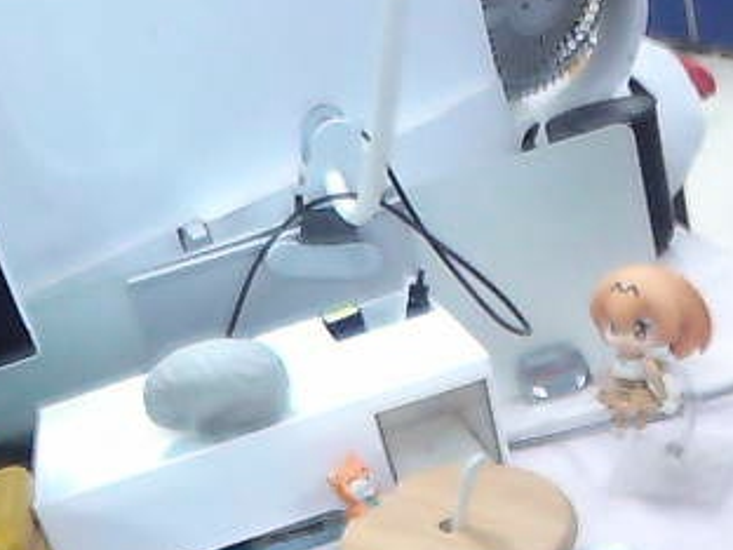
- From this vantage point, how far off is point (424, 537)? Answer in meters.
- Around 0.479 m
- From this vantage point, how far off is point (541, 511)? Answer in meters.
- Around 0.476 m
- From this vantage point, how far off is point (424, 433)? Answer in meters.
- Around 0.534 m
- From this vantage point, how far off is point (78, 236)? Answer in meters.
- Around 0.749 m
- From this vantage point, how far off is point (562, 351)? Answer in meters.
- Around 0.726 m
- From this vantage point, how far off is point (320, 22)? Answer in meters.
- Around 0.797 m
